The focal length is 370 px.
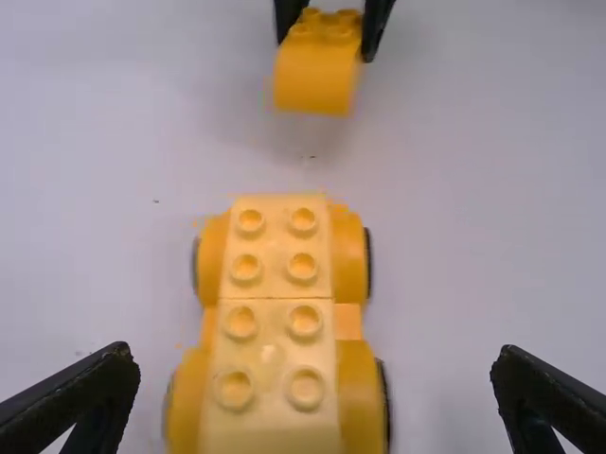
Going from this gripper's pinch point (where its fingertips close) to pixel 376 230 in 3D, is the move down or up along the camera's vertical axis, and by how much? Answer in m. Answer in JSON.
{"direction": "up", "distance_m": 0.035}

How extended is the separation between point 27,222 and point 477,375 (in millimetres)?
199

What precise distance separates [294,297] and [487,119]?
16.1 centimetres

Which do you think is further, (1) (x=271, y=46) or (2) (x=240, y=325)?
(1) (x=271, y=46)

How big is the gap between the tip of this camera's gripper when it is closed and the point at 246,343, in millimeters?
18

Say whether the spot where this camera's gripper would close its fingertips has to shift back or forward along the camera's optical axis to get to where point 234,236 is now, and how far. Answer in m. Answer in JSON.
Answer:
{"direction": "forward", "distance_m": 0.020}

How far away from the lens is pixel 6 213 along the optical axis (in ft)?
0.56

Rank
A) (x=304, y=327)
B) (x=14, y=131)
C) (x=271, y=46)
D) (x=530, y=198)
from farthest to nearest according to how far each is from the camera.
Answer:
(x=271, y=46) > (x=14, y=131) > (x=530, y=198) > (x=304, y=327)

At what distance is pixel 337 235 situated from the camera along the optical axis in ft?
0.39

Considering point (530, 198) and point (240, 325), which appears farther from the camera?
point (530, 198)

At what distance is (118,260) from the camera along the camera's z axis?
15.6 cm

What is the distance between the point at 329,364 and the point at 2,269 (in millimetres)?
149

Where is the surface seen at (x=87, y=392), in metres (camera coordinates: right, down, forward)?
(-0.046, 0.033, 0.075)

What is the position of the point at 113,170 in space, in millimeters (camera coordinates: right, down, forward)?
(-99, -30, 184)

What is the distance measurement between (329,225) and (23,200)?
0.15 metres

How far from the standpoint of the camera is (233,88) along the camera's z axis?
0.22 meters

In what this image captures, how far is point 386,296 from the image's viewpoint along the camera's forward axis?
144mm

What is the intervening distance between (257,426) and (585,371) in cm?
11.6

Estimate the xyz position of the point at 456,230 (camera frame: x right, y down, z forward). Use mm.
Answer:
(64, 0, 161)

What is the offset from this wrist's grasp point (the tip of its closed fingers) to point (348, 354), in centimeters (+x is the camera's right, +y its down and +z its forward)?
(1.0, 0.0, 0.7)

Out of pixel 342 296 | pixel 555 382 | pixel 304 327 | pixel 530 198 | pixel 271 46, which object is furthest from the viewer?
pixel 271 46

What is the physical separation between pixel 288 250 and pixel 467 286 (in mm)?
79

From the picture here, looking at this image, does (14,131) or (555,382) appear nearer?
(555,382)

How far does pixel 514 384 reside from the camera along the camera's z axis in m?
0.09

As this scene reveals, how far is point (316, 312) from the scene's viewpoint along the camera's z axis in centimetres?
9.9

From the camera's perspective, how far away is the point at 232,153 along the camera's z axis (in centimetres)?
18.9

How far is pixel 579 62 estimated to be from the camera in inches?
8.98
